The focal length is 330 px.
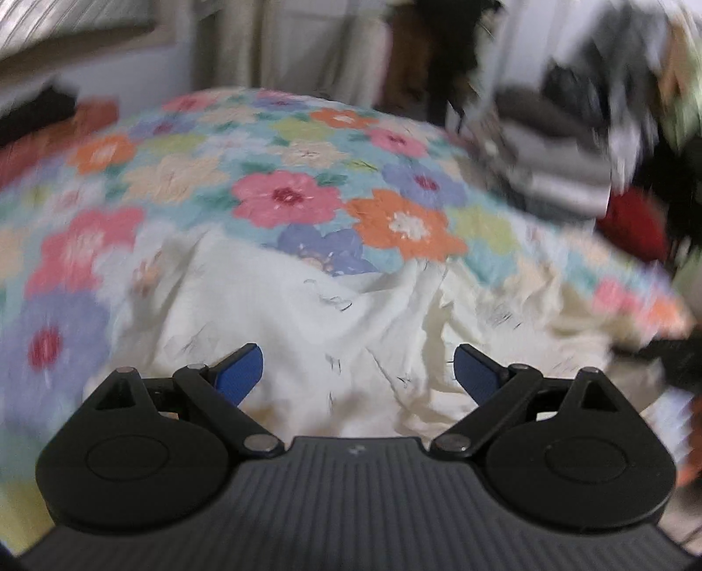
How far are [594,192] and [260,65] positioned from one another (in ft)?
4.345

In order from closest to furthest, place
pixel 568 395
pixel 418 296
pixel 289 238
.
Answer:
pixel 568 395 < pixel 418 296 < pixel 289 238

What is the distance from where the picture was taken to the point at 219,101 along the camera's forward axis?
29.75 inches

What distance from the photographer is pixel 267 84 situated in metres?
1.261

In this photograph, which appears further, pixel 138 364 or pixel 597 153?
pixel 597 153

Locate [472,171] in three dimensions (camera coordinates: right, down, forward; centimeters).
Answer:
(25.5, -23.6, 66.0)

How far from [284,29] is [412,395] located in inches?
64.57

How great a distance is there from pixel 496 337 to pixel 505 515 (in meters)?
0.285

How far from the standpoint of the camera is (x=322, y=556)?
0.114ft

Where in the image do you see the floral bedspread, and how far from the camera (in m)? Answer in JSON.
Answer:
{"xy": [281, 167], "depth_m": 0.512}

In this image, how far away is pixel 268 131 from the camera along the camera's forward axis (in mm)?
629

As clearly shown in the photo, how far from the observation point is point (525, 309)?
34.1 centimetres

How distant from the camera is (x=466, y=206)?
51.9 cm

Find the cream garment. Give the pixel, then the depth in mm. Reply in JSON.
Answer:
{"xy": [334, 325], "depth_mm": 271}

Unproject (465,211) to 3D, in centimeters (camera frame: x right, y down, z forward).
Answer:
(17.8, -10.8, 50.4)

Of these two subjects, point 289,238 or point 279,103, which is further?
point 279,103

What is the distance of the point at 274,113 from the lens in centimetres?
71.7

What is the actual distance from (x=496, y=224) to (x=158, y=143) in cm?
64.6

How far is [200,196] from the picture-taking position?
0.408 metres
